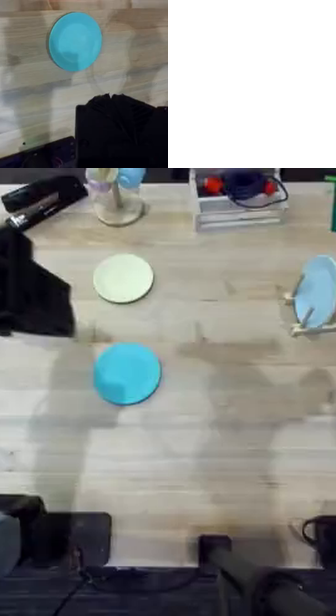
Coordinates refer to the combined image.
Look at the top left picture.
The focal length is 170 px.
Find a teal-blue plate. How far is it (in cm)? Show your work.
Pixel: (74, 41)
Edges: (54, 62), (95, 20)
Size in the image = √((95 - 54)² + (62 - 20)²) = 59 px
Physical size ≈ 11.8 cm
Depth = focal length × physical size / size in the image = 170 × 11.8 / 59 = 34.0 cm
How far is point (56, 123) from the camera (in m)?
0.396
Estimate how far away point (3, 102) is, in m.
0.330
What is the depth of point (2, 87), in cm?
32.0
